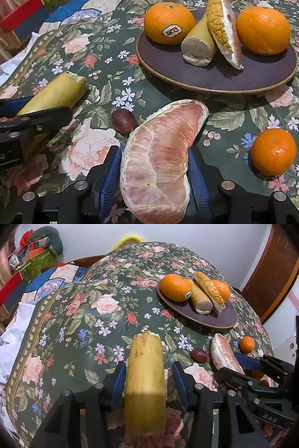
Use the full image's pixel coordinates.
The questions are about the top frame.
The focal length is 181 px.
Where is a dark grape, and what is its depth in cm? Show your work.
Position in the image: (123, 120)
Opposite edges: (115, 129), (131, 111)
Size in pixels = √((131 - 115)² + (129 - 111)²) = 24 px
Real size ≈ 2.0 cm
Distance = focal length × real size / size in pixels = 181 × 2.0 / 24 = 15.1 cm
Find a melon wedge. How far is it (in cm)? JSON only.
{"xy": [225, 31], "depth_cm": 13.8}
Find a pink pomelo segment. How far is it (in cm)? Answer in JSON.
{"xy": [158, 162], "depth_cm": 9.8}
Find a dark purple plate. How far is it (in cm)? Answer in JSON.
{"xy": [216, 76], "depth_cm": 16.6}
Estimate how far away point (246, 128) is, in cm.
13.3
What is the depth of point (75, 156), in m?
0.14
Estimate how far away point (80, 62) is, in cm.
21.7
